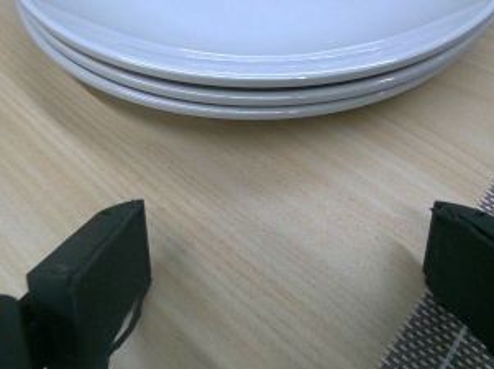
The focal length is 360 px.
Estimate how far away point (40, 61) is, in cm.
14.8
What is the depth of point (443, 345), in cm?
9.2
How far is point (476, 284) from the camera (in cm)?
7.2
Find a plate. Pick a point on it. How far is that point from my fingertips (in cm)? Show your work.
Where the fingertips would meet: at (283, 217), depth: about 11.2 cm
Plate: at (256, 45), depth: about 14.3 cm
Forward = object depth - fingertip depth = 14.3 - 11.2 = 3.1 cm
Right of the fingertips: about -0.8 cm
Down from the fingertips: about -6.7 cm
Distance = sqrt(forward^2 + right^2 + down^2) = sqrt(3.1^2 + (-0.8)^2 + (-6.7)^2) = 7.4 cm
